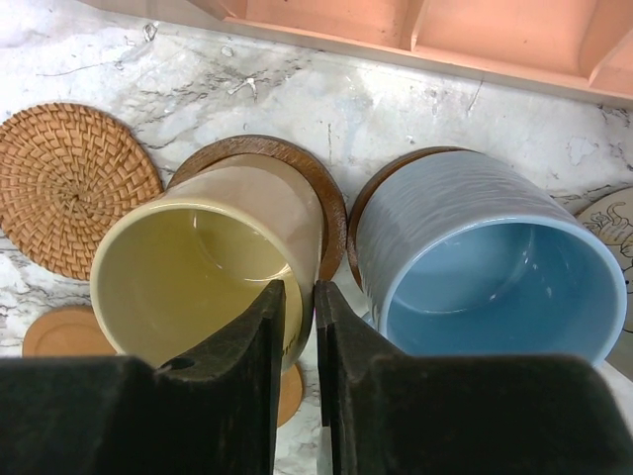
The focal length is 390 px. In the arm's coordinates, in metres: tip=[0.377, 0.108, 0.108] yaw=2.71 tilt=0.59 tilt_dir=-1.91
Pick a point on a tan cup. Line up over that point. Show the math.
Tan cup: pixel (185, 261)
Spot straight below the gripper: (313, 226)
Offset right in the picture ≈ -0.065 m
Offset up in the picture ≈ -0.009 m
Picture right, in the arm's axes = (cos(yaw), sin(yaw)) = (cos(2.71), sin(2.71)) = (-0.908, 0.418)
Picture up, in the arm's axes = (-sin(yaw), cos(yaw)) = (-0.418, -0.908)
Move = offset right × picture right + offset up × picture up = -0.065 × (-0.908, 0.418) + (-0.009) × (-0.418, -0.908) = (0.063, -0.019) m
New position = tip + move = (0.377, 0.108) + (0.063, -0.019) = (0.440, 0.089) m
Distance to move = √(0.063² + (-0.019)²) = 0.066 m
Lined up already (within 0.02 m)? 0.066 ≥ 0.02, so no
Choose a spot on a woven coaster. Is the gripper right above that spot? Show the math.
Woven coaster: pixel (75, 170)
Spot straight below the gripper: (313, 226)
Offset right in the picture ≈ -0.138 m
Offset up in the picture ≈ 0.033 m
Picture right, in the arm's axes = (cos(yaw), sin(yaw)) = (cos(2.71), sin(2.71)) = (-0.908, 0.418)
Picture up, in the arm's axes = (-sin(yaw), cos(yaw)) = (-0.418, -0.908)
Move = offset right × picture right + offset up × picture up = -0.138 × (-0.908, 0.418) + 0.033 × (-0.418, -0.908) = (0.112, -0.088) m
New position = tip + move = (0.377, 0.108) + (0.112, -0.088) = (0.489, 0.020) m
Distance to move = √(0.112² + (-0.088)²) = 0.142 m
Lined up (within 0.02 m)? 0.142 ≥ 0.02, so no
